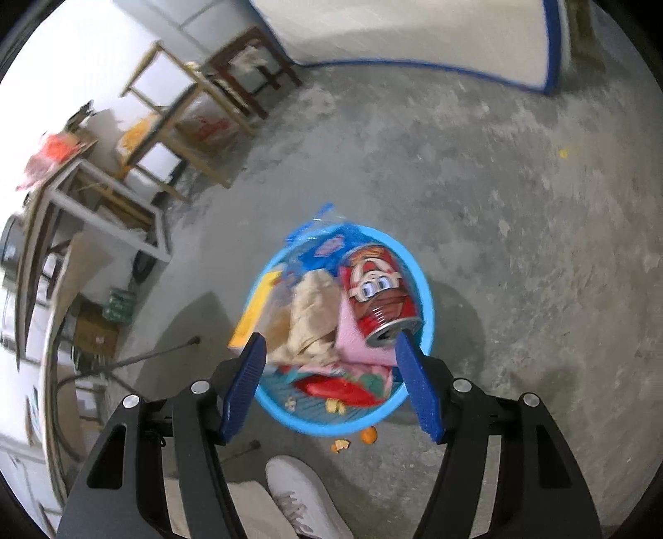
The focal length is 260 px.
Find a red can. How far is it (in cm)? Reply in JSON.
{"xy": [383, 306], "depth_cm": 21.6}
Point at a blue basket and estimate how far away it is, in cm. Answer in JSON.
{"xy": [309, 418], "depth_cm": 25.9}
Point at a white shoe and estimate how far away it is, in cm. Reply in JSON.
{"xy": [298, 491], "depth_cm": 34.8}
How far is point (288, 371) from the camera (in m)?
0.264
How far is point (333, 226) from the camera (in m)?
0.297
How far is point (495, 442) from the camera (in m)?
0.284
